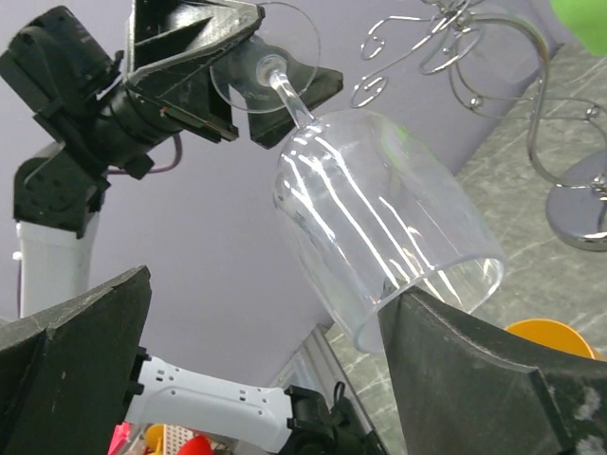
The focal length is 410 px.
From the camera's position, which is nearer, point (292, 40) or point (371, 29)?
point (292, 40)

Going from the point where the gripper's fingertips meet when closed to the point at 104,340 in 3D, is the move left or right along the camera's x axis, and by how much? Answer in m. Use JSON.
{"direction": "left", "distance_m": 0.038}

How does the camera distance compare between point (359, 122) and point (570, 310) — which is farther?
point (570, 310)

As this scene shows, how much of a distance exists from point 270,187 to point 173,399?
0.395m

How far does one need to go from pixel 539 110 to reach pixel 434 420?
1.501 feet

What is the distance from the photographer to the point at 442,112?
78.2 cm

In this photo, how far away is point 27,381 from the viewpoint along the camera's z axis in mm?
74

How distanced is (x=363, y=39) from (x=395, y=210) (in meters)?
0.646

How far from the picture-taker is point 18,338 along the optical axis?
0.077 metres

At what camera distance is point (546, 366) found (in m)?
0.066

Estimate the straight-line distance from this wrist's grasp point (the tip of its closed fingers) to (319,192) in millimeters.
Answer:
38

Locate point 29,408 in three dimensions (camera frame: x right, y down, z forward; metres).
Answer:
(-0.052, 0.035, 0.075)

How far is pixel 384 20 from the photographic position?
2.261ft

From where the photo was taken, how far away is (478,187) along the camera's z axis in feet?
2.395

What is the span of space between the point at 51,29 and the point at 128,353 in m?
0.264

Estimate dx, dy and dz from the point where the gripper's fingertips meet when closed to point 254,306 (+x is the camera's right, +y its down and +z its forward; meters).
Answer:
(-0.082, 0.138, 0.662)

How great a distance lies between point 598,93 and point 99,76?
69.5 centimetres

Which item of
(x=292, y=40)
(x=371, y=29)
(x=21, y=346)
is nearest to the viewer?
(x=21, y=346)

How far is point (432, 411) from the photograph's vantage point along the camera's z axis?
0.317 feet

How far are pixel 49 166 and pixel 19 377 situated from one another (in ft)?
0.985

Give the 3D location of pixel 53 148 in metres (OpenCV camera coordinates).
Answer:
(-0.205, -0.065, 0.322)

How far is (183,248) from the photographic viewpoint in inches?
28.95

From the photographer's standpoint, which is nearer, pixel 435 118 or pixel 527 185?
pixel 527 185

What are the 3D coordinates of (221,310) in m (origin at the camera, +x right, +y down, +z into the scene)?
(-0.161, 0.162, 0.795)

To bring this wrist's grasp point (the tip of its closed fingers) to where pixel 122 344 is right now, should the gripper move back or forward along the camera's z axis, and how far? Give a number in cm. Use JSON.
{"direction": "back", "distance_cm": 2.8}

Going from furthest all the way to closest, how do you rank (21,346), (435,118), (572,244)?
(435,118), (572,244), (21,346)

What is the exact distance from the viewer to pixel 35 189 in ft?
1.067
